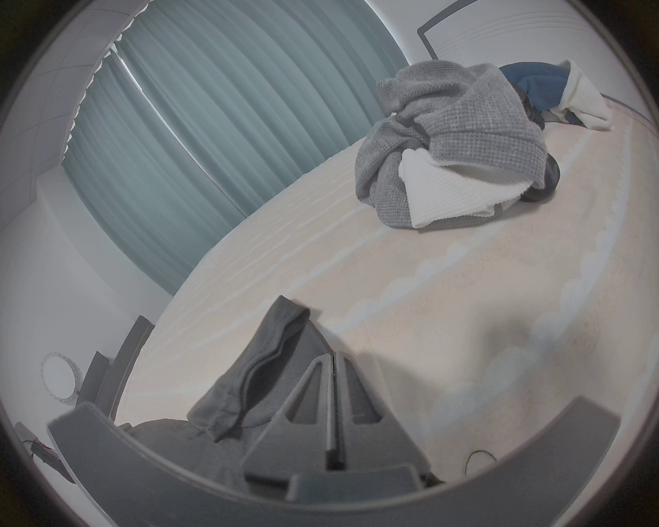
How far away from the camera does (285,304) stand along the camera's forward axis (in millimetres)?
149

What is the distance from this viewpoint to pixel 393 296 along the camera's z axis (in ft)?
0.39

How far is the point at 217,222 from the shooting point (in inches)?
58.49

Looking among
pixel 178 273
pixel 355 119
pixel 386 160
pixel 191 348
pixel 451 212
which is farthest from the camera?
pixel 178 273

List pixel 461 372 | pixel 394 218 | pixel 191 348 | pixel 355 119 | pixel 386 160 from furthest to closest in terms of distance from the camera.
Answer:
1. pixel 355 119
2. pixel 191 348
3. pixel 386 160
4. pixel 394 218
5. pixel 461 372

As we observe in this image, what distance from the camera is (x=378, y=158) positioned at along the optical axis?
0.613ft

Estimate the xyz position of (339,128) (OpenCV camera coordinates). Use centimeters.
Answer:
(7.8, -98.4, 110.5)

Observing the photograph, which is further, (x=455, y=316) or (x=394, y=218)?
(x=394, y=218)

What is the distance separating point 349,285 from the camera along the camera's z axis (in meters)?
0.15

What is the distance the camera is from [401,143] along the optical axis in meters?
0.17

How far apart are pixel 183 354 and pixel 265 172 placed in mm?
1354

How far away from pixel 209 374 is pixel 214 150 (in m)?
1.57

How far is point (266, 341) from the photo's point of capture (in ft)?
0.41

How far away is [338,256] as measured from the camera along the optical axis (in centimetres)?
18.8

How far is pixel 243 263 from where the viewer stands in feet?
1.26

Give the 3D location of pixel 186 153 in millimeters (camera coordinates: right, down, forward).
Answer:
(-1178, -906, 1072)

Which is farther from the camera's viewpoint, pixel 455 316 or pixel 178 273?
pixel 178 273

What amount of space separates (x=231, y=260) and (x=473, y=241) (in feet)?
1.82

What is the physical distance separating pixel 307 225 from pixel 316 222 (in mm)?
25

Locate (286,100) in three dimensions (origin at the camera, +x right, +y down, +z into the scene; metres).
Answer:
(-0.297, -1.138, 0.956)

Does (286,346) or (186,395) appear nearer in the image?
(286,346)

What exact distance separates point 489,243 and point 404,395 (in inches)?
4.41

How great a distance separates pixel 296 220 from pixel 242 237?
15.09 inches
